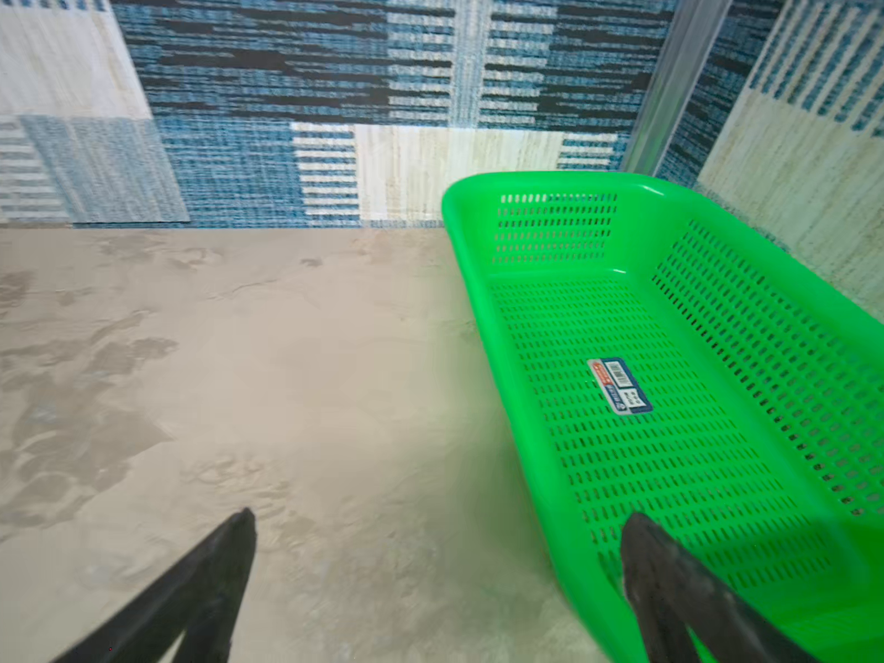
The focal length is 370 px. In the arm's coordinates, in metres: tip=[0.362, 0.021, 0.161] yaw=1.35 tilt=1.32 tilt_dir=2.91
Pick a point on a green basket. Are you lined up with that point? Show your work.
Green basket: at (488, 299)
Spot straight below the gripper: (420, 661)
Error right in the image ≈ 0.036 m
Error up in the image ≈ 0.150 m
Image right, in the arm's axes = (cos(yaw), sin(yaw)) = (cos(1.35), sin(1.35)) = (0.219, 0.976)
Image up, in the arm's axes = (-sin(yaw), cos(yaw)) = (-0.976, 0.219)
Move = error right · image right + error up · image up = 0.036 · (0.219, 0.976) + 0.150 · (-0.976, 0.219) = (-0.139, 0.068) m
New position = tip + move = (0.362, 0.021) + (-0.139, 0.068) = (0.223, 0.089) m
Distance to move = √((-0.139)² + 0.068²) = 0.155 m
Lined up (within 0.02 m)? 0.155 ≥ 0.02, so no
